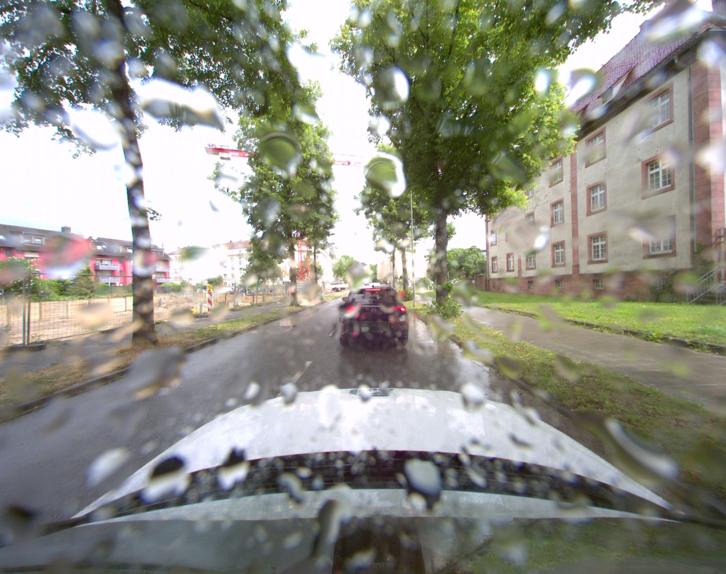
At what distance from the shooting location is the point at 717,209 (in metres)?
12.1

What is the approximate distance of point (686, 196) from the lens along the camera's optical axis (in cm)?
1303

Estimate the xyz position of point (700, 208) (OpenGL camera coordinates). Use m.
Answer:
(15.29, 3.47, -12.51)

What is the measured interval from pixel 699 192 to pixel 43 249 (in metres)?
81.9

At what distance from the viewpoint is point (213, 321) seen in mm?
12119

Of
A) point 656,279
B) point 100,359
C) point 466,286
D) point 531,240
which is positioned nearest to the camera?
point 100,359

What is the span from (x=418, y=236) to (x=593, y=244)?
1187 cm

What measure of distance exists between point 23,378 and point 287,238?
45.3 feet

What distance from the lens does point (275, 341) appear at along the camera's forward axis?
8023 mm

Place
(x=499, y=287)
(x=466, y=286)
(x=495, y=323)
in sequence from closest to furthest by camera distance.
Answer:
(x=495, y=323) < (x=499, y=287) < (x=466, y=286)

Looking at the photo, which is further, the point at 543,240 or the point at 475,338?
the point at 543,240

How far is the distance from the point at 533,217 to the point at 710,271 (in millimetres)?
14499

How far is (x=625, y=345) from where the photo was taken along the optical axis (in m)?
5.74

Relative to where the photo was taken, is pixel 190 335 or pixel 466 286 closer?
pixel 190 335

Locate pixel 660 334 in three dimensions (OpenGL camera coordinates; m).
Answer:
(6.48, -1.07, -6.02)

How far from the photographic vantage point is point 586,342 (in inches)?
242

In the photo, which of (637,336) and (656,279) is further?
(656,279)

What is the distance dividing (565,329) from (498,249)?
26676 mm

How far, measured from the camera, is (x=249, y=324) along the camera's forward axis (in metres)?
11.1

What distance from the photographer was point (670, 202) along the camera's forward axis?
13754mm

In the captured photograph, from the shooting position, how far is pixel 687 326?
654 cm

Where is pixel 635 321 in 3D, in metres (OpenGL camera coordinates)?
(7.40, -0.97, -7.52)

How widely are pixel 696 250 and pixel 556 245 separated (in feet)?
32.3
